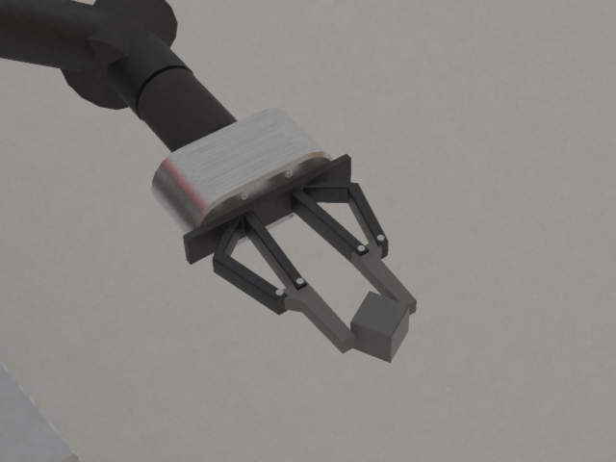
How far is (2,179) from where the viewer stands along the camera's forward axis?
6.522 feet

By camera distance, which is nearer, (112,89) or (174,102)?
(174,102)

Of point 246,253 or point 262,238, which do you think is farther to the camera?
point 246,253

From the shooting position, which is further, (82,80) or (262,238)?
(82,80)

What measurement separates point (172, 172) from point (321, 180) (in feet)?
0.322

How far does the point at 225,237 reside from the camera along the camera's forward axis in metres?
0.742

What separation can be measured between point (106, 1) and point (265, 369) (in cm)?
91.8

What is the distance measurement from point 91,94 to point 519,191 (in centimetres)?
117.4

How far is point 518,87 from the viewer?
6.935 feet

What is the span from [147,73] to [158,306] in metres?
0.996

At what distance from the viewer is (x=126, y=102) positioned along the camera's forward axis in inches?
33.55

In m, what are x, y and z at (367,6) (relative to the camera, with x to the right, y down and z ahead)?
(0.115, -0.437, 2.287)

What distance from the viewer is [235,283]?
0.731 meters

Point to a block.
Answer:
(380,326)

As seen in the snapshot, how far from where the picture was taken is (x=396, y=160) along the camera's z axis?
1994mm

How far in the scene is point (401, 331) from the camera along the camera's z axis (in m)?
0.699

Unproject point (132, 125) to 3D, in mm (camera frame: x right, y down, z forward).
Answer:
(-309, -185, 2071)

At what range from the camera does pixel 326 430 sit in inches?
64.30
